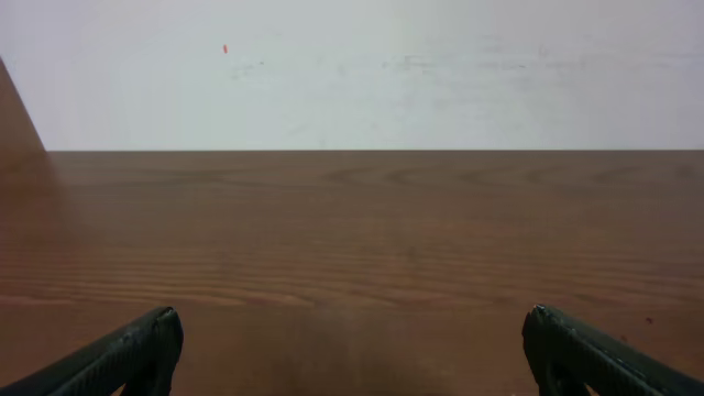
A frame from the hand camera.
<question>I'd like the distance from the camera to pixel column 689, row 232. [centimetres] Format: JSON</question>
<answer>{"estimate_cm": 40.9}</answer>
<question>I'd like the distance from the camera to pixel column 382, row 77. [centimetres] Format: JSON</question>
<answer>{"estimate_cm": 55.9}</answer>
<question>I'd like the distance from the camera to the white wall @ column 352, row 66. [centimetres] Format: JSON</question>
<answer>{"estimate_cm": 55.1}</answer>
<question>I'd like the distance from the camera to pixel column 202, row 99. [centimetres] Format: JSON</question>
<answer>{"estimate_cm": 58.1}</answer>
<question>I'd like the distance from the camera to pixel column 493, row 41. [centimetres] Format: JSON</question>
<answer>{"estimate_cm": 52.9}</answer>
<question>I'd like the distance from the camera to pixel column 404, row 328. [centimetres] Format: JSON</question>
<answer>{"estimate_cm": 29.6}</answer>
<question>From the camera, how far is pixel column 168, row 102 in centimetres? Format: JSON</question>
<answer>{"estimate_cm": 58.4}</answer>
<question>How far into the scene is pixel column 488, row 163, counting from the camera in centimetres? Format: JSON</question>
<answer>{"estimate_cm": 57.1}</answer>
